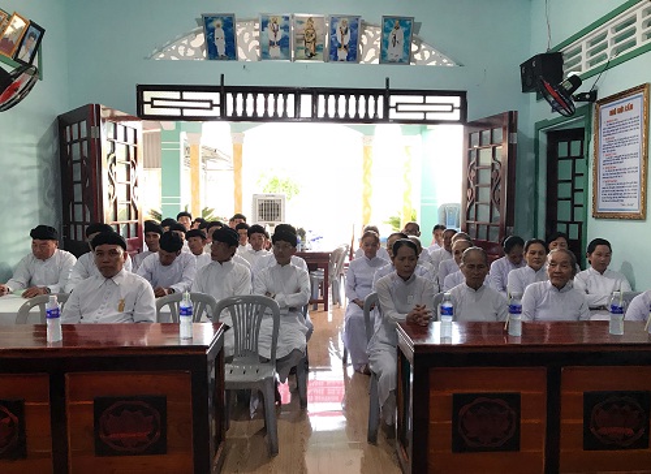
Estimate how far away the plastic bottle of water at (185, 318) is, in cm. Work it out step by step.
Edge pixels: (186, 292), (186, 339)
Actual span ~ 23.3 cm
Span in pixels = 339 - 292 = 47 px
Focal length ~ 530 px
Distance from the camera = focal length * actual span / span in pixels = 530 * 23.3 / 47 = 262.7 cm
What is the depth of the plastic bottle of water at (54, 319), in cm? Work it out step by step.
Edge pixels: (52, 294), (54, 342)
Actual span ~ 22.8 cm
Span in pixels = sqrt((54 - 52)**2 + (342 - 294)**2) = 48 px
Distance from the camera = focal length * actual span / span in pixels = 530 * 22.8 / 48 = 251.8 cm
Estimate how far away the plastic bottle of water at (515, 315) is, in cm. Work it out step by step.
Edge pixels: (514, 294), (514, 336)
Actual span ~ 20.9 cm
Span in pixels = 336 - 294 = 42 px
Distance from the camera = focal length * actual span / span in pixels = 530 * 20.9 / 42 = 263.7 cm
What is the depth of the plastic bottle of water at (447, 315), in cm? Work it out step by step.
Edge pixels: (446, 292), (446, 338)
Actual span ~ 22.9 cm
Span in pixels = 338 - 292 = 46 px
Distance from the camera = focal length * actual span / span in pixels = 530 * 22.9 / 46 = 263.8 cm
